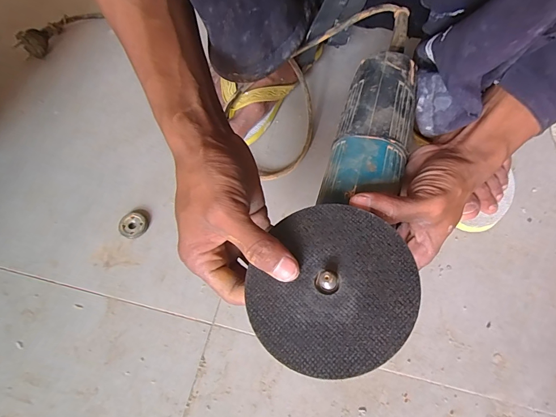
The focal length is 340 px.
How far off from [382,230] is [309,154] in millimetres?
229

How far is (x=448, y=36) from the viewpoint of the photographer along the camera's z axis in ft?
0.736

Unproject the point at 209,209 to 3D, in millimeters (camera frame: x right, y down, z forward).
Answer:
(-40, 1, 200)

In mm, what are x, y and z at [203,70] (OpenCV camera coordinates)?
(-57, -106, 263)

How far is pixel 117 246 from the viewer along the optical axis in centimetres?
38.2

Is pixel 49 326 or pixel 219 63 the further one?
pixel 49 326

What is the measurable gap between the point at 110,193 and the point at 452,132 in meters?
0.370

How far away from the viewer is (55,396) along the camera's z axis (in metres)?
0.325

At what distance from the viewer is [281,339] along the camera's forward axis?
19.9 centimetres

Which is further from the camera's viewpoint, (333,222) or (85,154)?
(85,154)

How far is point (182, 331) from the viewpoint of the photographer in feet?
1.135

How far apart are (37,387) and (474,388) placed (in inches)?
16.42

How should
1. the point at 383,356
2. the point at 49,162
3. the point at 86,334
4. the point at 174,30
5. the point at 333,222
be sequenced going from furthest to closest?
the point at 49,162 → the point at 86,334 → the point at 174,30 → the point at 333,222 → the point at 383,356

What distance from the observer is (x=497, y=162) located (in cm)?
25.1

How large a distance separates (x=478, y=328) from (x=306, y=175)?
24.8 centimetres

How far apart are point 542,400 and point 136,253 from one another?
0.432 meters

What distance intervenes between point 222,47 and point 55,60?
0.353 meters

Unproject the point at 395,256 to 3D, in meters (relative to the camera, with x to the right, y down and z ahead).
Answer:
(0.071, 0.029, 0.203)

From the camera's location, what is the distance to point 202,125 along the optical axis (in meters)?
0.232

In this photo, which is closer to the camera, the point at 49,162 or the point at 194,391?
the point at 194,391

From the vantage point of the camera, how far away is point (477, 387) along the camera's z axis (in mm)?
323

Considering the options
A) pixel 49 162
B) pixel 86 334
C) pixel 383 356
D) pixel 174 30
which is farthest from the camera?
pixel 49 162

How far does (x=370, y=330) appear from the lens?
0.621 feet
